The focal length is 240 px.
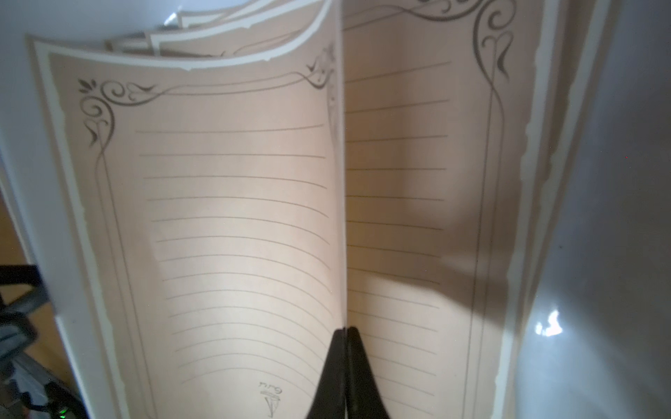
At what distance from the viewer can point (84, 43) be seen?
0.368 ft

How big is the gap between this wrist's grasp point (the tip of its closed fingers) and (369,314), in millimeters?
31

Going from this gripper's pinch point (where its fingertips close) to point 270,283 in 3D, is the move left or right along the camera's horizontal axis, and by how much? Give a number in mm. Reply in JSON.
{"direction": "left", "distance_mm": 41}

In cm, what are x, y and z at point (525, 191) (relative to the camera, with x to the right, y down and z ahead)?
(6.6, -0.5, 8.4)

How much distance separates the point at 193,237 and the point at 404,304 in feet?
0.392

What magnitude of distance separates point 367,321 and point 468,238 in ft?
0.212

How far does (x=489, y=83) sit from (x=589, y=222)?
0.055 meters

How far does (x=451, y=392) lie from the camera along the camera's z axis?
0.373 feet

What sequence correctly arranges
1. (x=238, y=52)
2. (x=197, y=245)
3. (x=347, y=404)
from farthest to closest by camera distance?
(x=197, y=245), (x=238, y=52), (x=347, y=404)

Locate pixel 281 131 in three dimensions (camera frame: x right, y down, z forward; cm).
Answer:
(-2.8, -3.4, 11.2)

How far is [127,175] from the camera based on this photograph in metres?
0.126

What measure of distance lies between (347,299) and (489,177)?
0.275ft

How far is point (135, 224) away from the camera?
130 mm

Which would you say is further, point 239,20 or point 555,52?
point 239,20

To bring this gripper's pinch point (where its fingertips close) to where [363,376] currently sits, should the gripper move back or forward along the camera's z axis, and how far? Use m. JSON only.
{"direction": "back", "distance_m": 0.027}

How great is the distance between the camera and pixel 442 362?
112 millimetres

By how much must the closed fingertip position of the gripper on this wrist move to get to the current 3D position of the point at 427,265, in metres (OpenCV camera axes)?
(0.039, -0.026, 0.010)

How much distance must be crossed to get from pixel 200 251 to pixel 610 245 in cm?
18.1

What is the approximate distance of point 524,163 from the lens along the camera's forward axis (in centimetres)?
8.2

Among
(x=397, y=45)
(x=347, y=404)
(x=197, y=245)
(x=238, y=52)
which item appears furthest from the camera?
(x=197, y=245)

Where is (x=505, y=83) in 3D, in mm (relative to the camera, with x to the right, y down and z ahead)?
(56, -39, 80)

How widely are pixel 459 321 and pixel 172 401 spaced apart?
182 millimetres

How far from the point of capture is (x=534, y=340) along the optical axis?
0.303 feet

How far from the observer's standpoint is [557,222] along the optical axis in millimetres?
81

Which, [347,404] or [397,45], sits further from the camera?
[397,45]

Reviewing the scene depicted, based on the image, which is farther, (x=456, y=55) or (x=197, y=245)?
(x=197, y=245)

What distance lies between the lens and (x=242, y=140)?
11.8 cm
